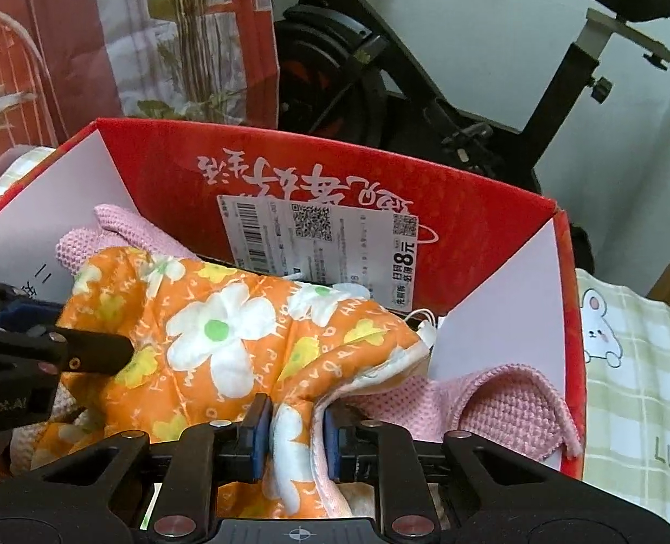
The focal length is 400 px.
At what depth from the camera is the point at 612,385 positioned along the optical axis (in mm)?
256

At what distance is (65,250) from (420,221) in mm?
217

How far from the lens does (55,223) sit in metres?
0.220

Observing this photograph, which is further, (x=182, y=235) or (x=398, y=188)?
(x=182, y=235)

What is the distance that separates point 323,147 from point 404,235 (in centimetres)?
6.7

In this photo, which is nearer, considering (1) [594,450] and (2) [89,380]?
(2) [89,380]

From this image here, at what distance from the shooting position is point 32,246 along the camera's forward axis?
20.3 centimetres

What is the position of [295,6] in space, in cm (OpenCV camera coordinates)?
(-7.6, -64.5, 82.3)

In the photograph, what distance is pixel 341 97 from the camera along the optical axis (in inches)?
35.92

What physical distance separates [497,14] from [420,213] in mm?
953

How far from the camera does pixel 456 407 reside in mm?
143

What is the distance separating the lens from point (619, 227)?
0.910 m

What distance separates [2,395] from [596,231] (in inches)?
50.22

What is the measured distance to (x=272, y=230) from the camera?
0.258 metres

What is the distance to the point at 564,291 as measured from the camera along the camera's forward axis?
0.151 metres

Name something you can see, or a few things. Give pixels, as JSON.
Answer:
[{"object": "checked tablecloth", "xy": [661, 400]}]

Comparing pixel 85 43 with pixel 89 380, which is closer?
pixel 89 380

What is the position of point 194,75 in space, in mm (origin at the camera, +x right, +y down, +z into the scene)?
(-262, -392, 694)
